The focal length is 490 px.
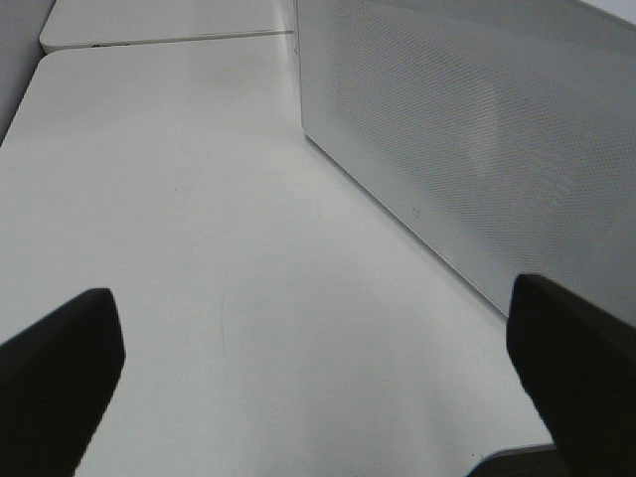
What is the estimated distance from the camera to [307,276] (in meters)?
0.436

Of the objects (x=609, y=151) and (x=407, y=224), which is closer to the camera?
(x=609, y=151)

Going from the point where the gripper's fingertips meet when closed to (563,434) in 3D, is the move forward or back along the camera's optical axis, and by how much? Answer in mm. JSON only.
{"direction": "back", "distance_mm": 20}

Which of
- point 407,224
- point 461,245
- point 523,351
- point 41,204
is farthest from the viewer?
point 41,204

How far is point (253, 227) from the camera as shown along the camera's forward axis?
47.7 cm

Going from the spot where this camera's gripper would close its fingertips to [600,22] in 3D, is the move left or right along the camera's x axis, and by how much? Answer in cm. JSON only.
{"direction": "right", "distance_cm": 13.1}

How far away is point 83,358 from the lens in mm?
105

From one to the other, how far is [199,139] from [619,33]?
43.9 cm

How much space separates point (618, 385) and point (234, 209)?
1.422 feet

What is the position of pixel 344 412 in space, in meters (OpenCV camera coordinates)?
(0.020, 0.142, 0.357)

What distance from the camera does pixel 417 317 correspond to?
1.329 ft

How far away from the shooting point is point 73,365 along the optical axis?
10.1 cm

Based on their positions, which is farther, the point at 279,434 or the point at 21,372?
the point at 279,434

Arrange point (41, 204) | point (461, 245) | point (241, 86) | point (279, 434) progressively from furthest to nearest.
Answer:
point (241, 86) → point (41, 204) → point (461, 245) → point (279, 434)

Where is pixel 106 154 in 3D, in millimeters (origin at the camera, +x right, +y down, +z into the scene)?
(-236, -70, 556)

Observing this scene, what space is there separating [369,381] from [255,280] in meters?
0.132

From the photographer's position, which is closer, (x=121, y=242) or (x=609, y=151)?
(x=609, y=151)

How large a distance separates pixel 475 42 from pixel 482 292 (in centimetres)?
20.8

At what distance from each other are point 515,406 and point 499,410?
0.012 metres

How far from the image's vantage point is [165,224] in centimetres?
48.4

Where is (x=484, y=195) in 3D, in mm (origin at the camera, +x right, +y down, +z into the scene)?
(119, -15, 349)

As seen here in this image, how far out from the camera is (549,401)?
0.105 m

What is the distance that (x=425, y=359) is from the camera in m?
0.382

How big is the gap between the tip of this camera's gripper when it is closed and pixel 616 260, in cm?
23.3

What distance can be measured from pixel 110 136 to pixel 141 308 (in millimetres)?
249

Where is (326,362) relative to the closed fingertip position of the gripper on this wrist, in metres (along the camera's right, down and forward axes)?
(0.008, 0.082, 0.262)

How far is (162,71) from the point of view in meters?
0.665
